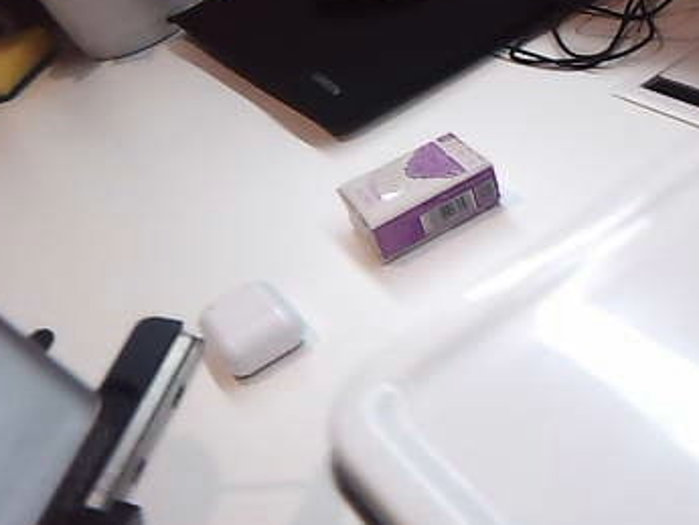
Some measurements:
From the camera, how far is the surface at column 519, row 282?
A. 0.34 m B. 0.18 m C. 0.05 m D. 0.09 m

B

Camera-to-surface at column 73, row 438 range?
A. 0.15 m B. 0.10 m

A

Is the surface at column 448, row 5 nearer the camera than the surface at column 254, row 489, or is it the reverse?
A. the surface at column 448, row 5 B. the surface at column 254, row 489

B

If I drew a straight line from the surface at column 73, row 438 to the surface at column 448, row 5, how long would it be?
A. 1.00 m B. 0.36 m C. 0.60 m D. 0.22 m

C

What's the length of the vector from the surface at column 679, row 169 to the surface at column 499, row 382?
A. 0.10 m B. 0.14 m C. 0.07 m D. 0.20 m

C

In the actual world, the surface at column 383, row 410 is how far from the surface at column 254, row 489?
A. 0.16 m B. 0.25 m

B

the surface at column 679, row 169 further from lens than the surface at column 499, row 382
A. No B. Yes

B

